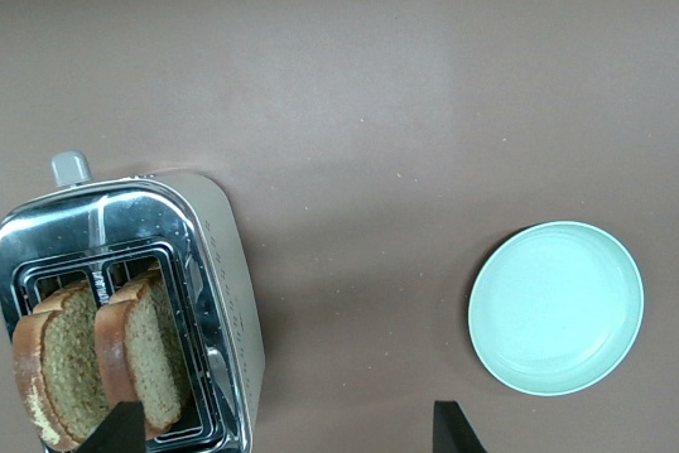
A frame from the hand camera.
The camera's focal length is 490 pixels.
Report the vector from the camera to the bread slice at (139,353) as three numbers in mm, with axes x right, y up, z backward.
(-122, -85, -324)
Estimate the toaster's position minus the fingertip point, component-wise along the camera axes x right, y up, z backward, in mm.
(-140, 58, -172)
